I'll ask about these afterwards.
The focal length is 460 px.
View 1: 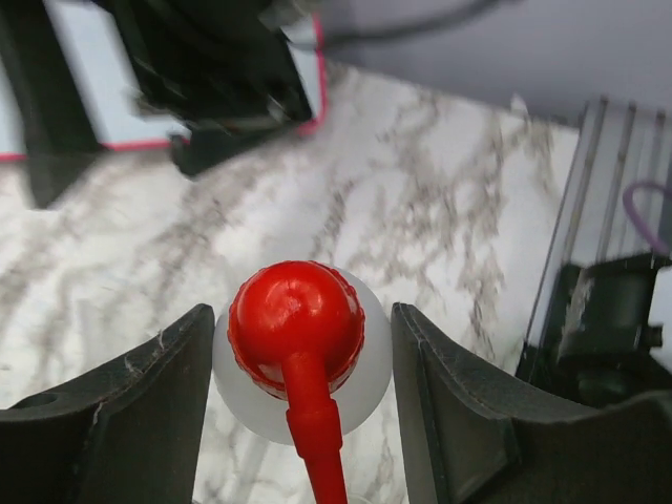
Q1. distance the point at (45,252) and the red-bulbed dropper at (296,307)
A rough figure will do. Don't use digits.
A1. forty-five centimetres

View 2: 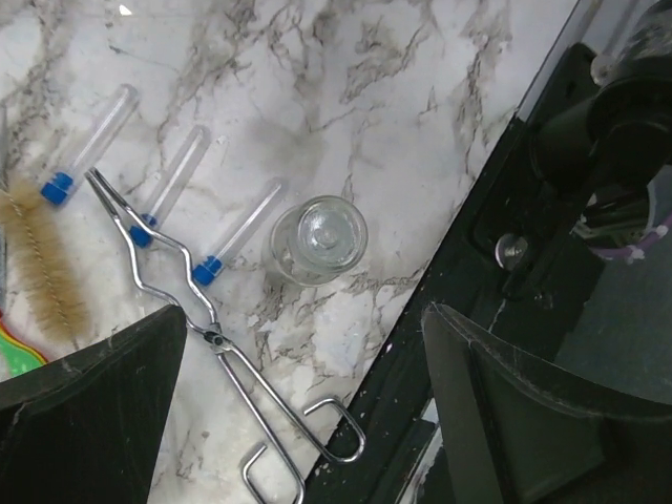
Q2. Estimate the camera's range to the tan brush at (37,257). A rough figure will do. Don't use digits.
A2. twenty-four centimetres

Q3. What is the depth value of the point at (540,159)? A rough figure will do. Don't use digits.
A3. thirty-four centimetres

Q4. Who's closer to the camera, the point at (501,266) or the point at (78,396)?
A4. the point at (78,396)

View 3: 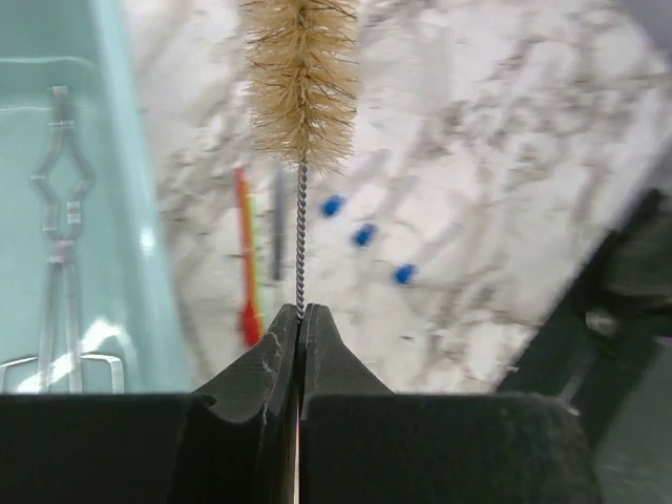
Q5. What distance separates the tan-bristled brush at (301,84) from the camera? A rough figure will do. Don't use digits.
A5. ten centimetres

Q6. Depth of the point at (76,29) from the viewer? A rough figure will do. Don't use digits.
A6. twenty-seven centimetres

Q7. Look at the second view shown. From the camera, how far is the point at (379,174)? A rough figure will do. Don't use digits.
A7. thirty-two centimetres

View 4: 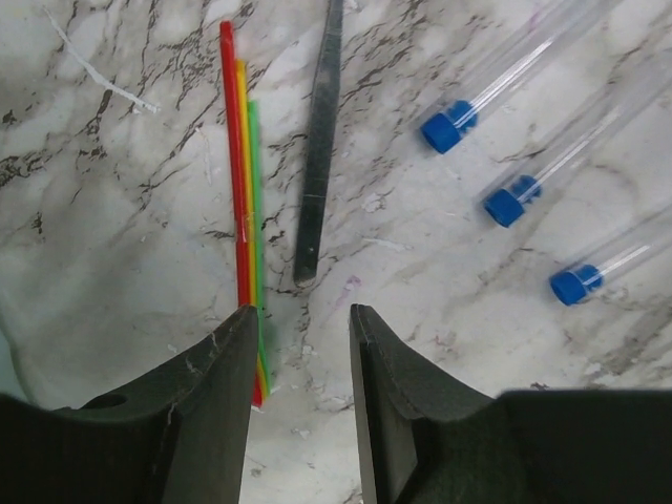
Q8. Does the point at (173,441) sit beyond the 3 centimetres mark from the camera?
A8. yes

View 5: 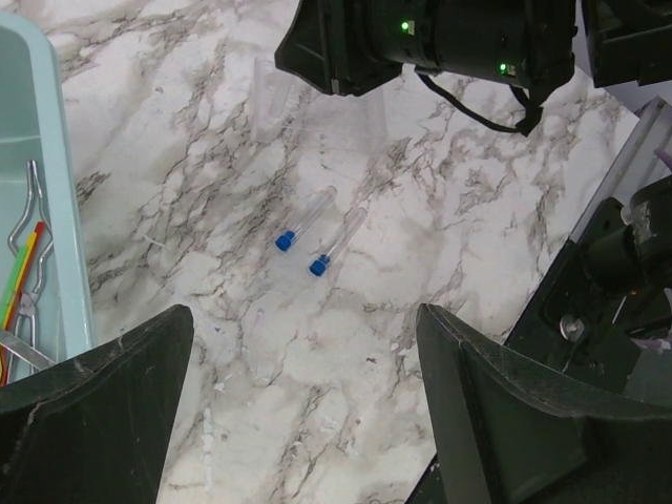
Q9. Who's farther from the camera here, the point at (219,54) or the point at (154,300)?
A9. the point at (219,54)

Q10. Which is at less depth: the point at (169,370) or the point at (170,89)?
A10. the point at (169,370)

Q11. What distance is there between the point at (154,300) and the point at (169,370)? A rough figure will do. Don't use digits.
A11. twenty-seven centimetres

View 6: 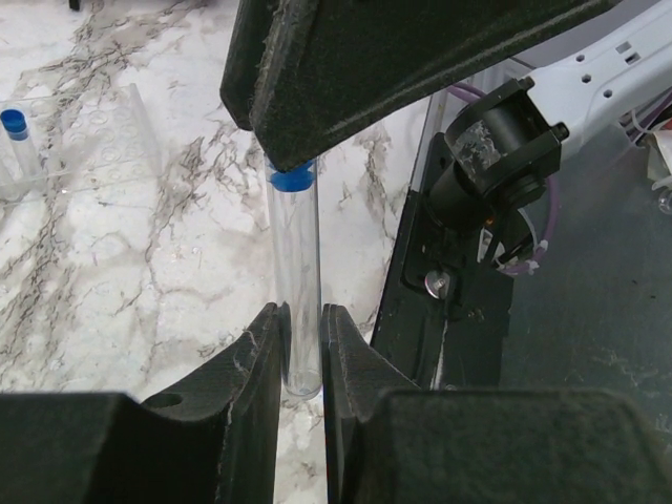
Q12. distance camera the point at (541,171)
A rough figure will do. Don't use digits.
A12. thirty-five centimetres

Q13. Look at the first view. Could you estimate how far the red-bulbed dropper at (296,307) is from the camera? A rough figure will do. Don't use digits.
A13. ten centimetres

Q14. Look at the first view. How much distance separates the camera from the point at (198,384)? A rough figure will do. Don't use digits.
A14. twelve centimetres

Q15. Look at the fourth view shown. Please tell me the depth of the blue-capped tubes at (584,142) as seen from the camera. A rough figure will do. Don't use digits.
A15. seventeen centimetres

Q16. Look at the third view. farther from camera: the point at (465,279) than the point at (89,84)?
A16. yes

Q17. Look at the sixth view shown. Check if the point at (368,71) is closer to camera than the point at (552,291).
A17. yes

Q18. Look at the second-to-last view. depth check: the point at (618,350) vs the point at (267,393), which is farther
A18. the point at (618,350)

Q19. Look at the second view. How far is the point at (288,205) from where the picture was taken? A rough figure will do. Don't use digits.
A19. thirty centimetres

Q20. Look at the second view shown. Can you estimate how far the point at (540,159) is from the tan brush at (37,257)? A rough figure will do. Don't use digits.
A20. thirty-four centimetres

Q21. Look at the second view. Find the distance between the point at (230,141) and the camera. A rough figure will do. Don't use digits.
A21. twenty-nine centimetres

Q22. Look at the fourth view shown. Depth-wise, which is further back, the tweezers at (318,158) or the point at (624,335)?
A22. the point at (624,335)

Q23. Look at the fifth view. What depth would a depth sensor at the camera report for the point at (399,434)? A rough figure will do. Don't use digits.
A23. thirty-nine centimetres

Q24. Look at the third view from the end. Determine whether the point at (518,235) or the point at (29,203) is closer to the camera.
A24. the point at (29,203)

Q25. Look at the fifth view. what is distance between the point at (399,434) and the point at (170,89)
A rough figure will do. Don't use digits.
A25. thirty-nine centimetres

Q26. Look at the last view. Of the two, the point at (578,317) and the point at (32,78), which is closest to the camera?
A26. the point at (32,78)

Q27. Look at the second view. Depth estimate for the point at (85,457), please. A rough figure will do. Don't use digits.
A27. eight centimetres

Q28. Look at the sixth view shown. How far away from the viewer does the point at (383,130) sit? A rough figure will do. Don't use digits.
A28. fifty centimetres

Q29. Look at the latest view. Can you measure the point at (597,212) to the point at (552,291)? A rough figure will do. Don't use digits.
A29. fifteen centimetres

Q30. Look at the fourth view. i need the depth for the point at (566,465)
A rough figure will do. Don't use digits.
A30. three centimetres

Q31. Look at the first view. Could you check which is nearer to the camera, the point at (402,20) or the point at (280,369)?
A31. the point at (280,369)

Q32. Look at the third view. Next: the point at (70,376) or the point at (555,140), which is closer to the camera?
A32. the point at (70,376)

